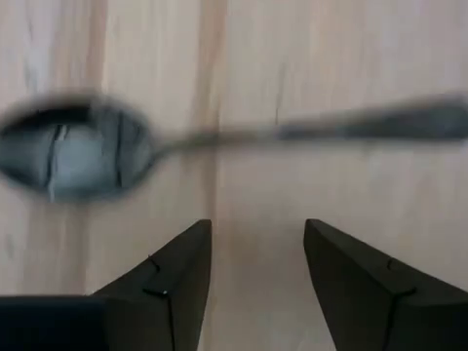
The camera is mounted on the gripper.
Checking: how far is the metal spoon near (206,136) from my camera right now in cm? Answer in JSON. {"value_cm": 11.5}
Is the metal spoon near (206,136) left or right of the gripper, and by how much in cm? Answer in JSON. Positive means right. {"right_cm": -1.8}
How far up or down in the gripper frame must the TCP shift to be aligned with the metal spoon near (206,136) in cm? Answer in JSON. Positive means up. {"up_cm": 2.9}
